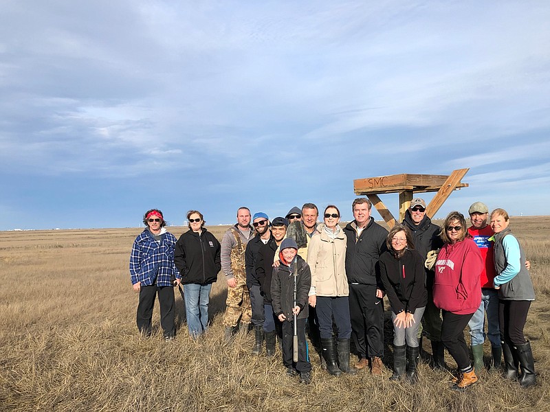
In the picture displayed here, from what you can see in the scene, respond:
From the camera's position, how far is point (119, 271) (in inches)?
637

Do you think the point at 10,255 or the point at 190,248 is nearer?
the point at 190,248

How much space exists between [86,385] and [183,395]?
1.14 meters

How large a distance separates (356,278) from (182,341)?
2.76 meters

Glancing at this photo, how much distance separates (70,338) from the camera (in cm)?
592

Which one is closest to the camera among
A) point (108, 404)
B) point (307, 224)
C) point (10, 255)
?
point (108, 404)

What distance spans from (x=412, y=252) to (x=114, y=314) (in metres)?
6.57

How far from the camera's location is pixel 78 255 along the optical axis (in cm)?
2297

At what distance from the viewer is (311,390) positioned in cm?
465

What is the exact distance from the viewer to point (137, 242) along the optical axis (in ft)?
21.0

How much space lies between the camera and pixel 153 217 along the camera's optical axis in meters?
6.41

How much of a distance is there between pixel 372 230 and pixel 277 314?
5.59 ft

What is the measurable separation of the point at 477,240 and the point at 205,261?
3.99 metres

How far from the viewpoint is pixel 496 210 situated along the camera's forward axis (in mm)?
4906

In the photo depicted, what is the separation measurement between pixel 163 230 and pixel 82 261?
15.6 meters

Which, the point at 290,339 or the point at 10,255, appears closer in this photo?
the point at 290,339

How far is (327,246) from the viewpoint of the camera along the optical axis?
538 centimetres

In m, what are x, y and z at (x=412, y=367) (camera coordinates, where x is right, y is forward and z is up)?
(1.70, 4.93, -2.00)

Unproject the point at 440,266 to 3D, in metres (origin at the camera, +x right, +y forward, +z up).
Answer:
(1.94, 4.68, -0.71)

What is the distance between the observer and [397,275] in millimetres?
4871

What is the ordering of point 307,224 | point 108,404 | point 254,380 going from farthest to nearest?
point 307,224, point 254,380, point 108,404

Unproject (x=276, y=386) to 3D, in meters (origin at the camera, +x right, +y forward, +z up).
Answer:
(0.02, 4.68, -2.12)

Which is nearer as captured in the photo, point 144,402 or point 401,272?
point 144,402
